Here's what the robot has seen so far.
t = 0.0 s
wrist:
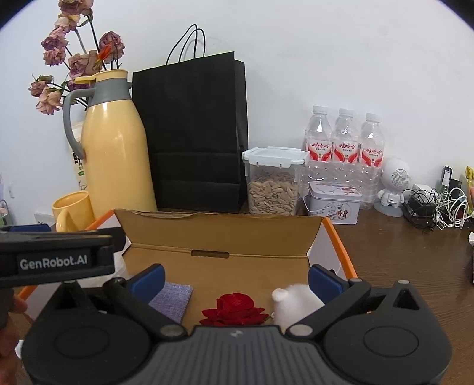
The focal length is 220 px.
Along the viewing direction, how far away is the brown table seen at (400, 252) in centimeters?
31.2 centimeters

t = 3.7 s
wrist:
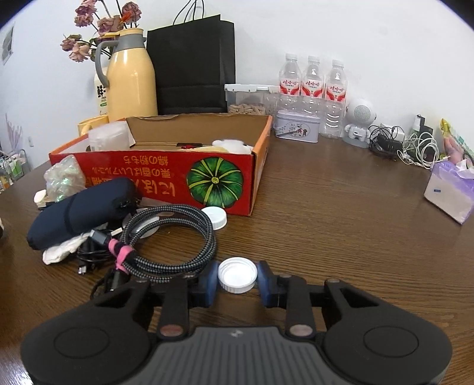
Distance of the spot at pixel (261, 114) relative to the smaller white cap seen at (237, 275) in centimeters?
44.1 centimeters

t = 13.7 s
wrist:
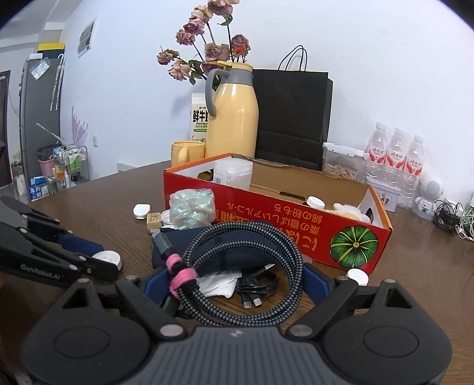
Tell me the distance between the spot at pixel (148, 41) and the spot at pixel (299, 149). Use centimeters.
106.0 centimeters

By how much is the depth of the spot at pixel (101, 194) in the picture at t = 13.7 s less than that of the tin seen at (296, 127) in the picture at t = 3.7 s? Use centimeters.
7.6 centimeters

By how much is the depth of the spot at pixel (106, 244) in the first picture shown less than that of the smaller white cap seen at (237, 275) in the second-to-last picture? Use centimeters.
4.0 centimeters

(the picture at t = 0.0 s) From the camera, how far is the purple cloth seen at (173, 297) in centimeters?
24.3 centimeters

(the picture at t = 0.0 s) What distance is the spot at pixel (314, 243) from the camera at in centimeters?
29.6 centimeters

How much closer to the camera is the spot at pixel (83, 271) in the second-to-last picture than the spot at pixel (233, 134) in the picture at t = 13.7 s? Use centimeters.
37.5 centimeters

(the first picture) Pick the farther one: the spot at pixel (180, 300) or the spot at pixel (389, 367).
the spot at pixel (180, 300)

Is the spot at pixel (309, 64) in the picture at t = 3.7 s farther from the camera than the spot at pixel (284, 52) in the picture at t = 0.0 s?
yep

